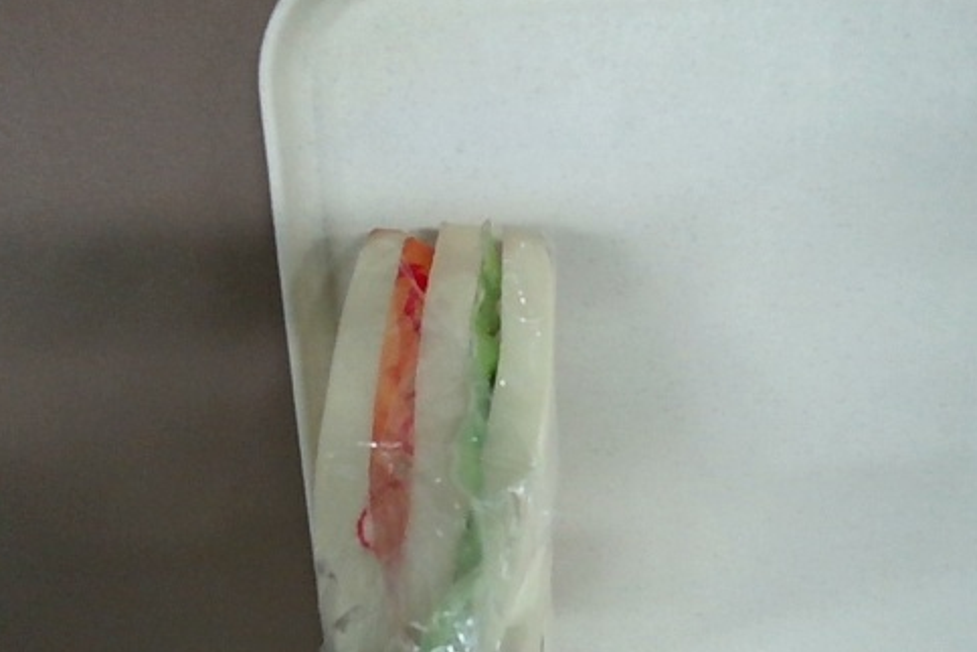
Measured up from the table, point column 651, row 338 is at 0.00 meters.
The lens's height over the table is 0.22 meters.
